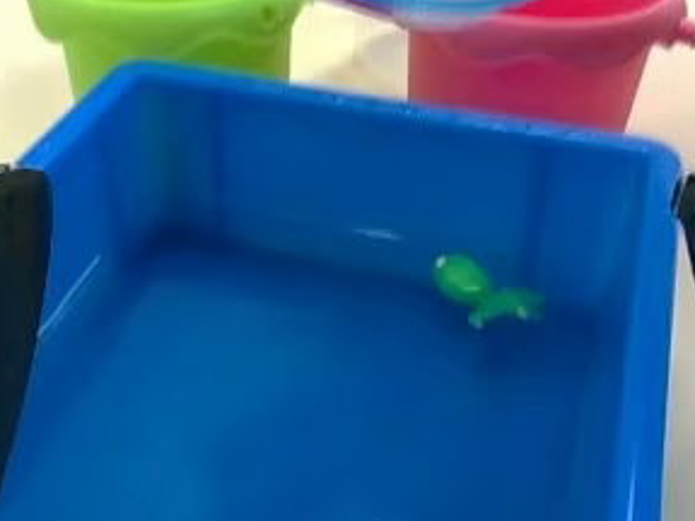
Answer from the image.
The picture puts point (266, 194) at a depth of 13.3in.
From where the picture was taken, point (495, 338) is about 12.8in away.
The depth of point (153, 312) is 13.3in.
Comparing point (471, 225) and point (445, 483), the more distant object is point (471, 225).
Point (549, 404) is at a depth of 11.7in.
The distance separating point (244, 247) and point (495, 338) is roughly 3.9in.
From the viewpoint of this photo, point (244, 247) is 13.9in away.
